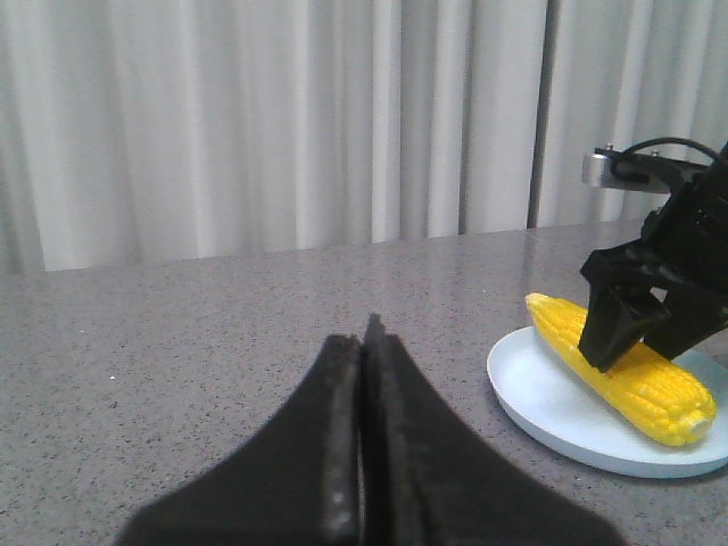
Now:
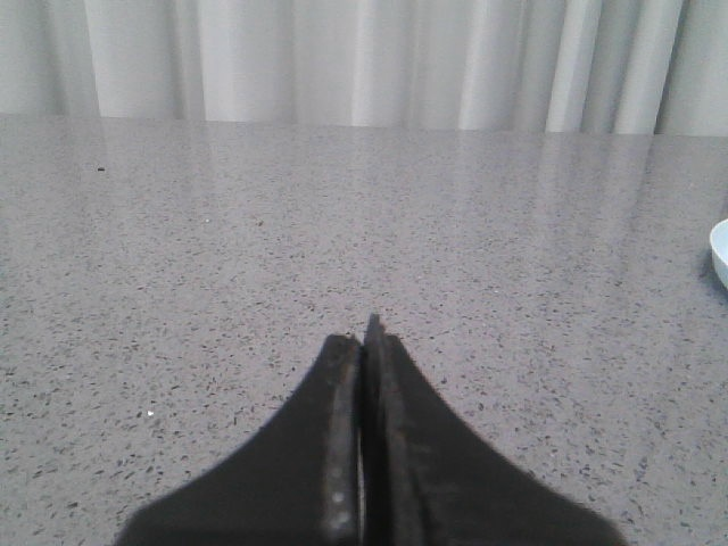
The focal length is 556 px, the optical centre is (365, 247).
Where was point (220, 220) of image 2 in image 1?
[75, 407]
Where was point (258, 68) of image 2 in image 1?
[98, 218]
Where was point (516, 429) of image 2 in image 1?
out of view
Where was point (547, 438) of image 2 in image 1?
out of view
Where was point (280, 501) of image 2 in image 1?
on the gripper
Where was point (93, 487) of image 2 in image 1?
out of view
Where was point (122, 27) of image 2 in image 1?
out of view
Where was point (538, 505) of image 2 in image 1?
on the gripper
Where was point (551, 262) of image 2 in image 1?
hidden
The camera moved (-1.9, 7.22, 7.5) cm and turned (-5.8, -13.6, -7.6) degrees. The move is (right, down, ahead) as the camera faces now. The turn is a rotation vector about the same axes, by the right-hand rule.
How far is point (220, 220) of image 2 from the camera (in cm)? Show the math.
In image 1: (75, 407)
Lens distortion: small
With the camera's turn undone = (75, 407) rotated by (5.8, 13.6, 7.6) degrees = (218, 309)
Parallax in y = 309 − 220 = 89 px
Pixels from centre = 309 − 247 = 62 px
Depth = (focal length × move down − pixels from centre × move ahead) / parallax = (556 × 7.22 − 62 × 7.5) / 89 = (4014.32 − 465) / 89 = 3549.32 / 89 = 39.9 cm
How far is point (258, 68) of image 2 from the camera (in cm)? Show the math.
In image 1: (98, 218)
Lens distortion: small
With the camera's turn undone = (98, 218) rotated by (5.8, 13.6, 7.6) degrees = (253, 141)
Parallax in y = 141 − 68 = 73 px
Pixels from centre = 141 − 247 = -106 px
Depth = (focal length × move down − pixels from centre × move ahead) / parallax = (556 × 7.22 − (-106) × 7.5) / 73 = (4014.32 − (-795)) / 73 = 4809.32 / 73 = 65.9 cm
